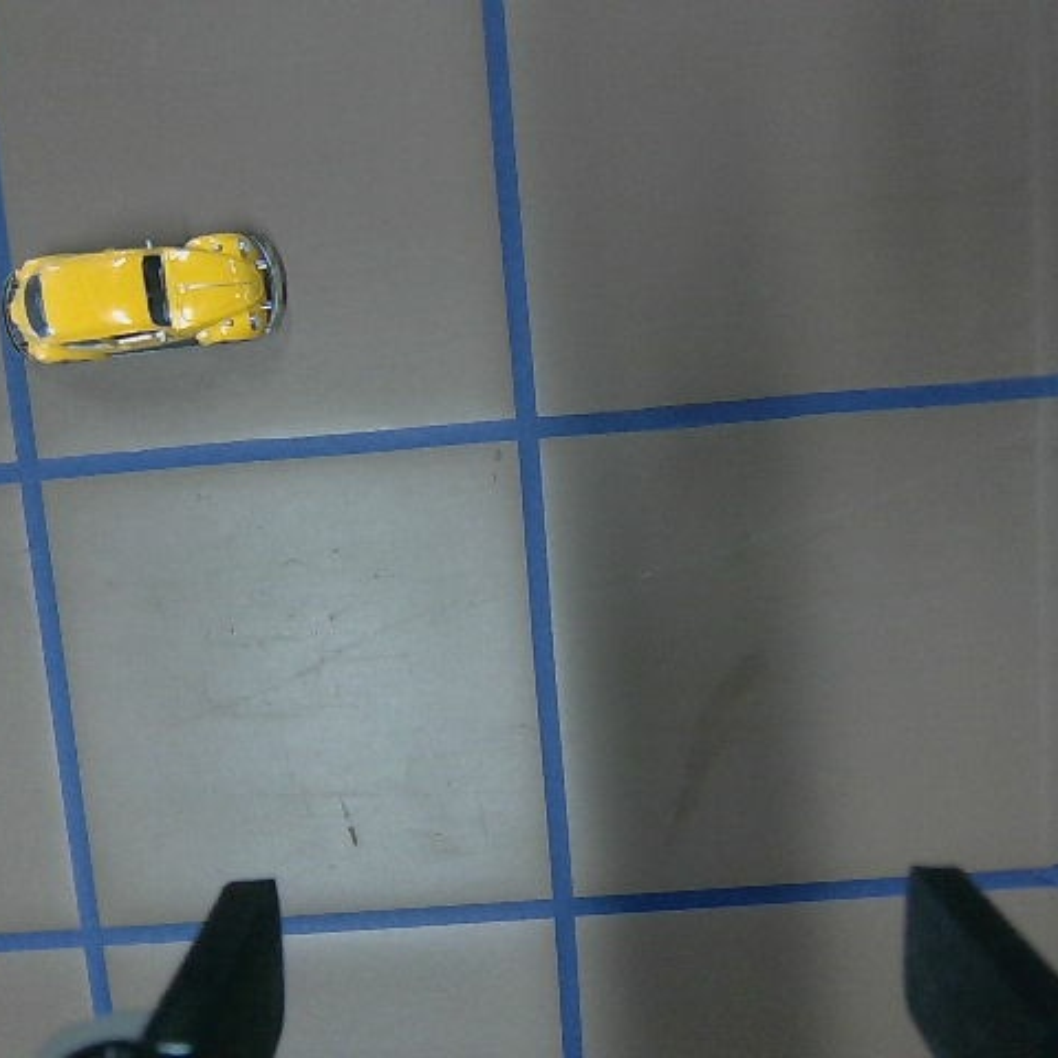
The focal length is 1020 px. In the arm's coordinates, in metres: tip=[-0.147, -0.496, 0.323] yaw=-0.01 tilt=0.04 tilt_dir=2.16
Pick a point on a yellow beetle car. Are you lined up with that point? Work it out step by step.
Yellow beetle car: at (71, 307)
Going straight down, the gripper lands at: (555, 598)
Gap right in the picture ≈ -0.207 m
Gap up in the picture ≈ 0.138 m
Picture right, in the arm's axes = (cos(yaw), sin(yaw)) = (cos(-0.01), sin(-0.01)) = (1.000, -0.010)
Picture up, in the arm's axes = (-sin(yaw), cos(yaw)) = (0.010, 1.000)
Move = gap right × picture right + gap up × picture up = -0.207 × (1.000, -0.010) + 0.138 × (0.010, 1.000) = (-0.206, 0.140) m
New position = tip + move = (-0.147, -0.496) + (-0.206, 0.140) = (-0.353, -0.356) m
Length of the move = √((-0.206)² + 0.140²) = 0.249 m
Lined up (within 0.02 m)? 0.249 ≥ 0.02, so no
